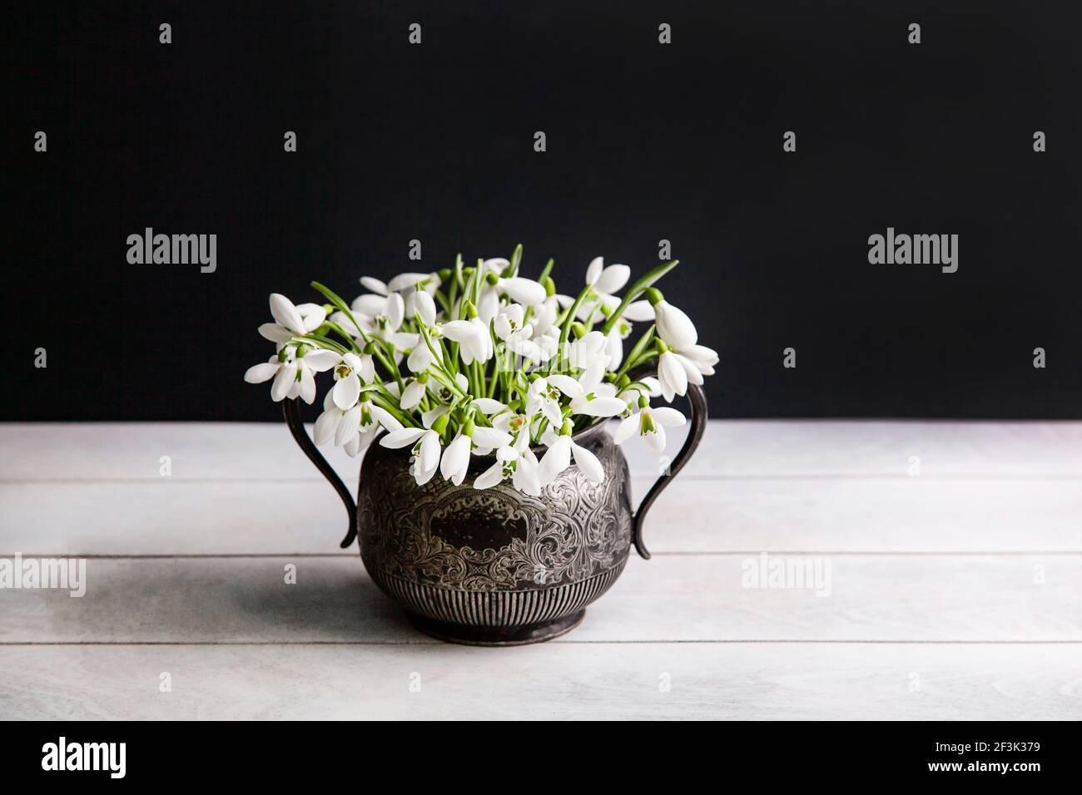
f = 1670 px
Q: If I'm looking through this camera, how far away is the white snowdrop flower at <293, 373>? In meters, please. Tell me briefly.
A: Looks like 0.605 m.
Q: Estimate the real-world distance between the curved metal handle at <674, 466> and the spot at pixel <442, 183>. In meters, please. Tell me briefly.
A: That's roughly 0.364 m.
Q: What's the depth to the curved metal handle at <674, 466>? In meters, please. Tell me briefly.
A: Roughly 0.648 m from the viewpoint.
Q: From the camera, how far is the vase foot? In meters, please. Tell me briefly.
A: It's roughly 0.646 m from the lens.
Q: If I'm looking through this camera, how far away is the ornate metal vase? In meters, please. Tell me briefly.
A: Somewhere near 0.614 m.
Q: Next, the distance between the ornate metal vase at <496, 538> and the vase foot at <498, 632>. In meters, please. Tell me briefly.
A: It's about 0.051 m.
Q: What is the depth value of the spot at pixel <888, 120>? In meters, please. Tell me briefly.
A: About 0.954 m from the camera.
